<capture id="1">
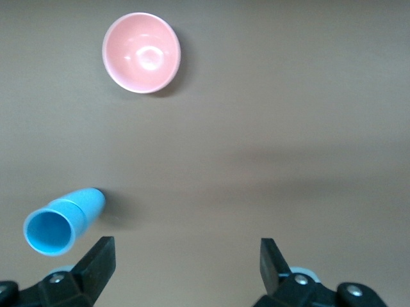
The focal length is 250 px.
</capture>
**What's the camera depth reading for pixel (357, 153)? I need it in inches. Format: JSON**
{"value_in": 19.9}

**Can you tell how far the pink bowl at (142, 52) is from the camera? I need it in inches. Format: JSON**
{"value_in": 18.5}

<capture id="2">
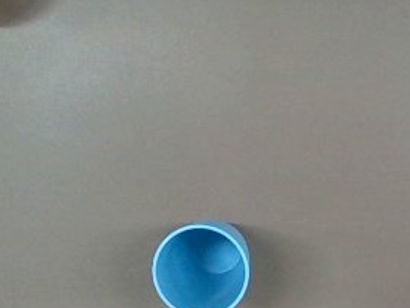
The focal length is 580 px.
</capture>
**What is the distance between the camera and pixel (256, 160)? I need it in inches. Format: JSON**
{"value_in": 22.3}

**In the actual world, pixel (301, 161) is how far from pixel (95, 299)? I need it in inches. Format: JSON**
{"value_in": 9.8}

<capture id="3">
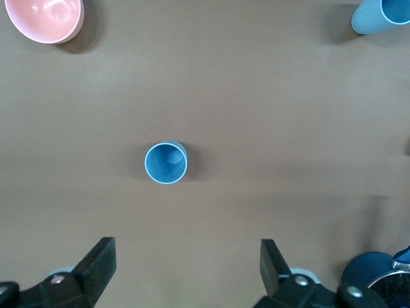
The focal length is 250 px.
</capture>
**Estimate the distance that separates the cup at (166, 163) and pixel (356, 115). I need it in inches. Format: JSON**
{"value_in": 17.1}

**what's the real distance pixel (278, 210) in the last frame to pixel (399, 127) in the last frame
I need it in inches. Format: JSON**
{"value_in": 13.0}

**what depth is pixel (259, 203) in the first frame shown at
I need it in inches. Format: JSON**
{"value_in": 20.9}

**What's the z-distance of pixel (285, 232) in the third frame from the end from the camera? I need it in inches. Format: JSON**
{"value_in": 21.3}

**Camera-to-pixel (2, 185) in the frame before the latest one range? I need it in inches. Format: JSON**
{"value_in": 23.7}

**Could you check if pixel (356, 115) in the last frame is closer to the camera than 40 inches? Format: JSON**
{"value": true}

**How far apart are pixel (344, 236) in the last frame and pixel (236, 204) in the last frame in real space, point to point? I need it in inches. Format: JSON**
{"value_in": 11.2}

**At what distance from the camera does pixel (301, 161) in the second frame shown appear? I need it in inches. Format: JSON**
{"value_in": 22.0}

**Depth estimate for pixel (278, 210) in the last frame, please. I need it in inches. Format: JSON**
{"value_in": 23.3}

